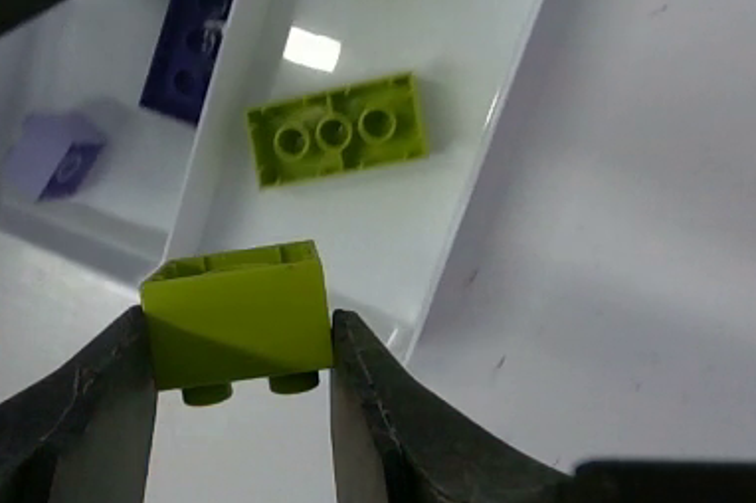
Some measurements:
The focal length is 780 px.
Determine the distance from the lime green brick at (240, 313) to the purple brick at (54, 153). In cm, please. about 19.3 cm
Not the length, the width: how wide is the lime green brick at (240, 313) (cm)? about 3.1 cm
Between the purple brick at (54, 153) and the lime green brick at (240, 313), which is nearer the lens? the lime green brick
